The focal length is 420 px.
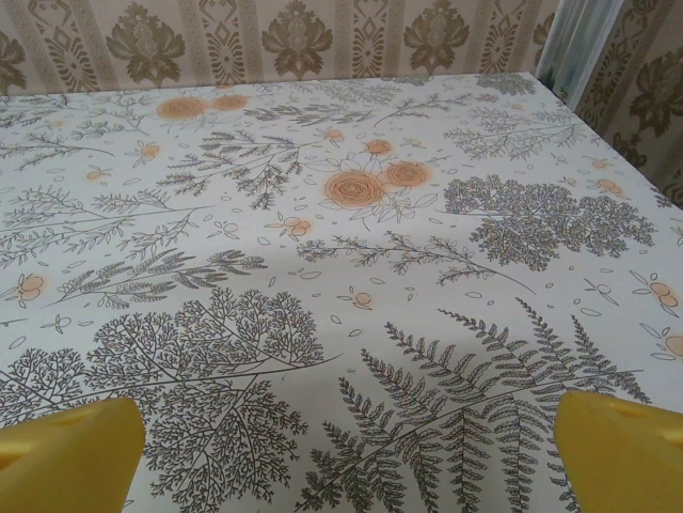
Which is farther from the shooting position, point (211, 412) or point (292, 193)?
point (292, 193)

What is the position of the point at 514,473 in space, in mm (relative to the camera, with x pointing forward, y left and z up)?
(160, -66, -84)

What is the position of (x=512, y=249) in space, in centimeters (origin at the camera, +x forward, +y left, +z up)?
(24.6, -9.9, 0.4)

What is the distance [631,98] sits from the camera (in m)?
0.388

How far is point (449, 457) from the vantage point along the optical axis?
16.4cm

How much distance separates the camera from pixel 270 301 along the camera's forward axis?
21.5 centimetres

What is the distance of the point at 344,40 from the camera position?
1.358 feet

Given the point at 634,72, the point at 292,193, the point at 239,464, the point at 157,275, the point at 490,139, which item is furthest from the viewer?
the point at 634,72

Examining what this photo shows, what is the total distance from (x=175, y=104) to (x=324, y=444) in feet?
1.037

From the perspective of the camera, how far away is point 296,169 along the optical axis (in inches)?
11.69

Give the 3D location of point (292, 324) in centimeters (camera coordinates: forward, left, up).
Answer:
(20.6, 2.6, -3.4)

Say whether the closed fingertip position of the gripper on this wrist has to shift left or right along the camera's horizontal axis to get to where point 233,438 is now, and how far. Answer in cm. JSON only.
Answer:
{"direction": "left", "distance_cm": 4.6}

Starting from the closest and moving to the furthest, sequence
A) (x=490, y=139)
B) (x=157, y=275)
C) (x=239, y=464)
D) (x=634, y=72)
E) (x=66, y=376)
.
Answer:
(x=239, y=464) < (x=66, y=376) < (x=157, y=275) < (x=490, y=139) < (x=634, y=72)

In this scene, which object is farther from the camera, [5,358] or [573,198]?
[573,198]

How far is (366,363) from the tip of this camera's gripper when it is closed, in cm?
10.0

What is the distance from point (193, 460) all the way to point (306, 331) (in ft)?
0.237

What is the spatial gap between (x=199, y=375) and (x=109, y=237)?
0.375ft

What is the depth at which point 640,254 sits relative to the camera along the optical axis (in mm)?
245

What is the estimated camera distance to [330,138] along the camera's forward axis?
0.327 meters

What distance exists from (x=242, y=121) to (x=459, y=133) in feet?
0.583

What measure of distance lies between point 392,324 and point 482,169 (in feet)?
0.511

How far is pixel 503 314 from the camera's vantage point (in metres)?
0.213

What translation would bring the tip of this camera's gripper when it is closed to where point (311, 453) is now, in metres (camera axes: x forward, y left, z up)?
(0.071, 0.014, -0.042)

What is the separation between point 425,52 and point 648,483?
44.6 centimetres

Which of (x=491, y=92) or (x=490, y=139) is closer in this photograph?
(x=490, y=139)

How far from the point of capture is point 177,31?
38.5cm

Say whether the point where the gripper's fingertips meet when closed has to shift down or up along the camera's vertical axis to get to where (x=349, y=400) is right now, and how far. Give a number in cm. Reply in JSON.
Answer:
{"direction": "down", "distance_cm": 2.6}
